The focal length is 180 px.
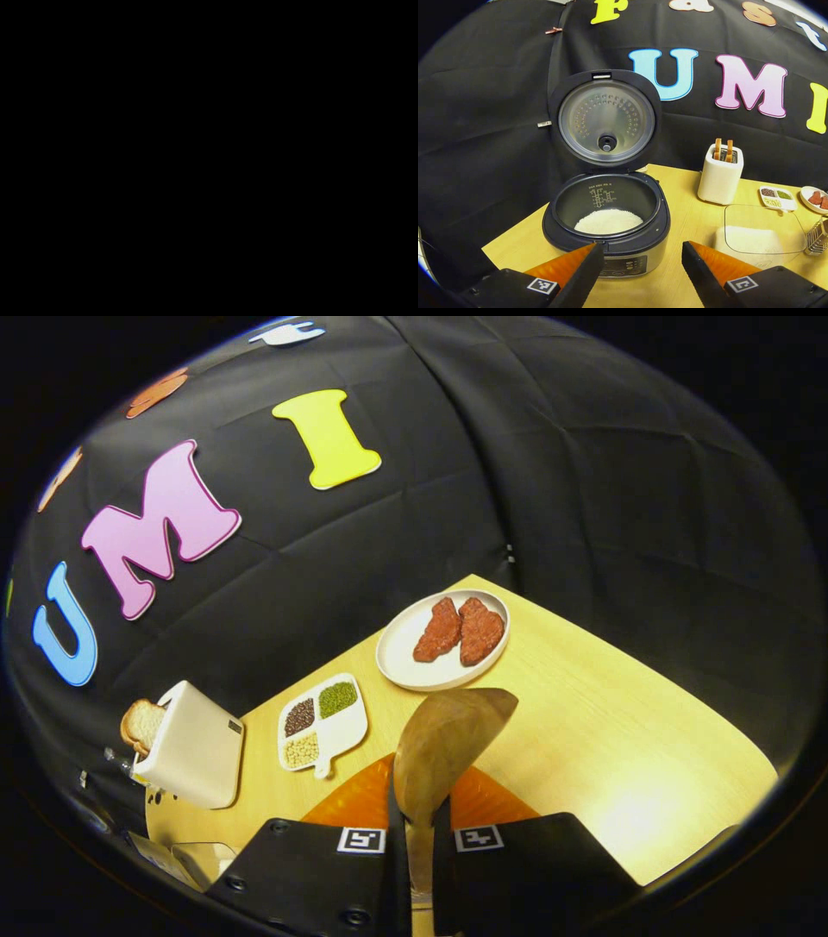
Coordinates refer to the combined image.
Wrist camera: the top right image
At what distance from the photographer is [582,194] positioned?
1.270 feet

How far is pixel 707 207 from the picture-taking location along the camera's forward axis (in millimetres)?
470

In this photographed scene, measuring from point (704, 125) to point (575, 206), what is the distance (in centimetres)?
64.5

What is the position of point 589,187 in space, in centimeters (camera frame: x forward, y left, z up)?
(39.9, 8.1, -9.1)

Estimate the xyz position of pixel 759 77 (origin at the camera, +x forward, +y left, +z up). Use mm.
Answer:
(502, -573, 405)

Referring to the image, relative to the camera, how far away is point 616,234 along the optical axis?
0.228 meters

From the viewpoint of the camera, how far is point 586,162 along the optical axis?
403 mm

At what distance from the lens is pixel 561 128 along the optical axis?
36.2 cm

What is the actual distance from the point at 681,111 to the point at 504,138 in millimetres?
880

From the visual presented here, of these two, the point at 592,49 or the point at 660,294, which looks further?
the point at 592,49

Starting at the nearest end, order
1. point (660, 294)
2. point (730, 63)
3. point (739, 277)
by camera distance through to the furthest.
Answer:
1. point (739, 277)
2. point (660, 294)
3. point (730, 63)

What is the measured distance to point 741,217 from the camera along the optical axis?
386 millimetres

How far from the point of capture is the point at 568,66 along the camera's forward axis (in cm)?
88.6

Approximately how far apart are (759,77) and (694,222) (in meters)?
0.734

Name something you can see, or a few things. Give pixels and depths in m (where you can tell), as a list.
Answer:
- white toaster [721,175]: 0.440 m
- wire chopstick holder [816,237]
- black rice cooker [606,223]: 0.362 m

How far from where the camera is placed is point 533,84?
2.685ft

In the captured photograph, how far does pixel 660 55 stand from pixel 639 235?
82.8 centimetres

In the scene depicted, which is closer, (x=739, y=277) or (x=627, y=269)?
(x=739, y=277)
